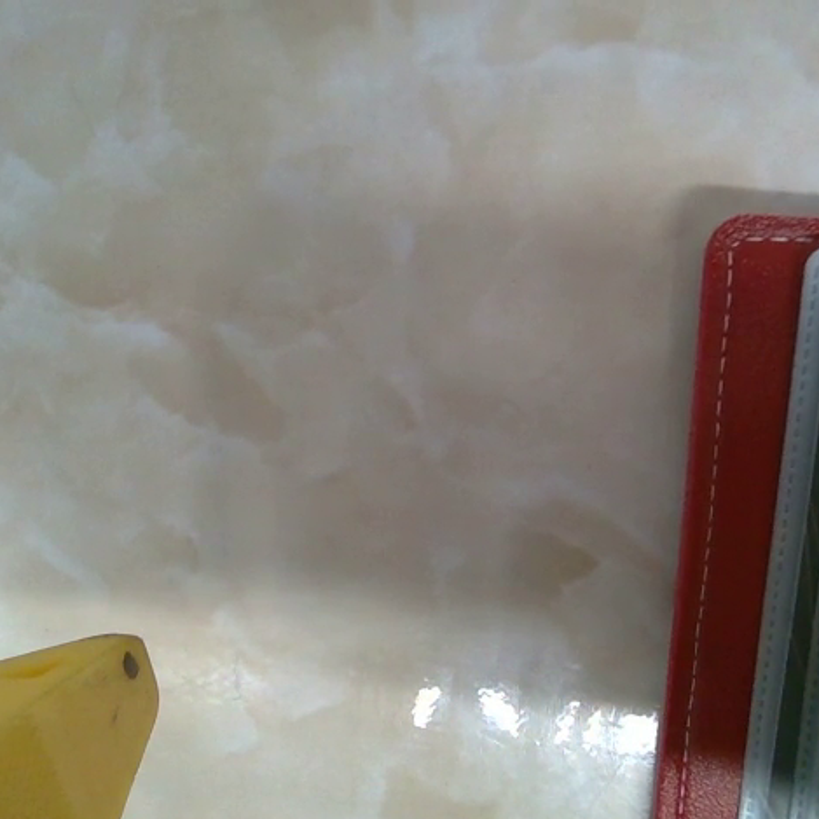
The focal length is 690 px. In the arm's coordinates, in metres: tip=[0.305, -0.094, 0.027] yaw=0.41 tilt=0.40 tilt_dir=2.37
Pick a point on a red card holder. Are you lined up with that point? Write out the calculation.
Red card holder: at (757, 254)
Spot straight below the gripper: (510, 627)
Gap right in the image ~ 0.034 m
Gap up in the image ~ 0.058 m
Image right, in the arm's axes = (cos(yaw), sin(yaw)) = (cos(0.41), sin(0.41)) = (0.917, 0.399)
Image up, in the arm's axes = (-sin(yaw), cos(yaw)) = (-0.399, 0.917)
Move = gap right * image right + gap up * image up = 0.034 * (0.917, 0.399) + 0.058 * (-0.399, 0.917) = (0.008, 0.067) m
New position = tip + move = (0.305, -0.094) + (0.008, 0.067) = (0.313, -0.027) m
Length of the move = sqrt(0.008**2 + 0.067**2) = 0.067 m
Lined up (within 0.02 m)? 0.067 >= 0.02, so no
